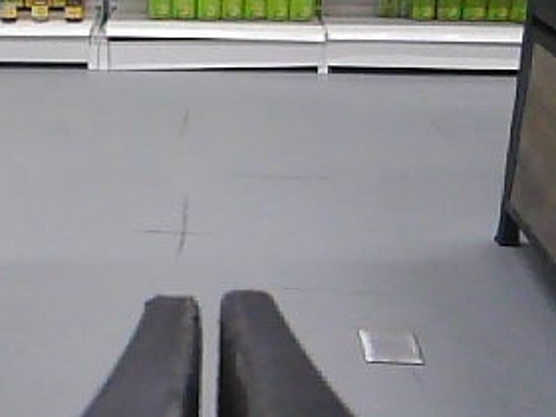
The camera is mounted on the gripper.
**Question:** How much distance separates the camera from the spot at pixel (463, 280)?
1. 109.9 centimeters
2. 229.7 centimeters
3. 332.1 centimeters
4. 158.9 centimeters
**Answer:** 2

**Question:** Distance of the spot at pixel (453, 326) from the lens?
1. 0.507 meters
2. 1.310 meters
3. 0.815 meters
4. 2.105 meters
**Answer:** 4

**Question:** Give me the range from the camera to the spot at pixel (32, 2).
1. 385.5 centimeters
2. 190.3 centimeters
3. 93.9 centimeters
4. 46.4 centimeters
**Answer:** 1

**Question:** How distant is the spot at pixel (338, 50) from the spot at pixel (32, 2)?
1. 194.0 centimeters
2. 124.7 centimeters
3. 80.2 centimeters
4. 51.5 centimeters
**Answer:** 2

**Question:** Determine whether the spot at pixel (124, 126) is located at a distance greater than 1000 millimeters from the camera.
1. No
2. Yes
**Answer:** 2

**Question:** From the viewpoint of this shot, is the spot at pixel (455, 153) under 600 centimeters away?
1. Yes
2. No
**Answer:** 1

